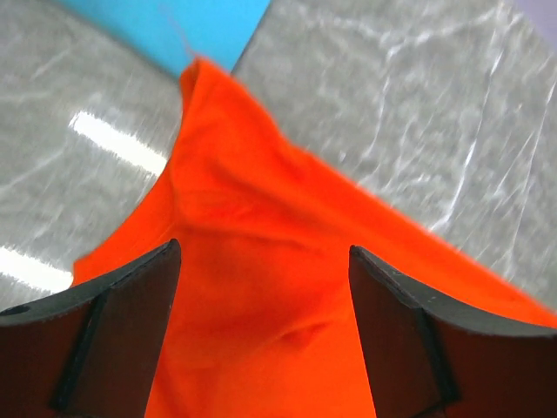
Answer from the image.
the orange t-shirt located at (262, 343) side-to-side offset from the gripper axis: 7 millimeters left.
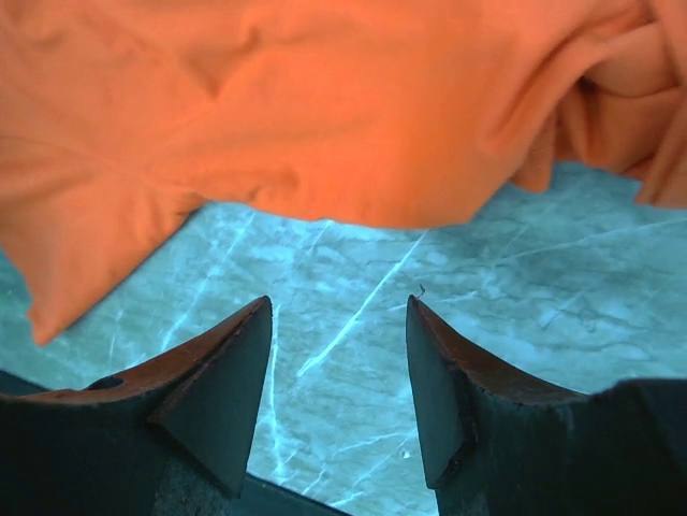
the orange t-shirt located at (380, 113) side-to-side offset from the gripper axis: 17 millimeters right.
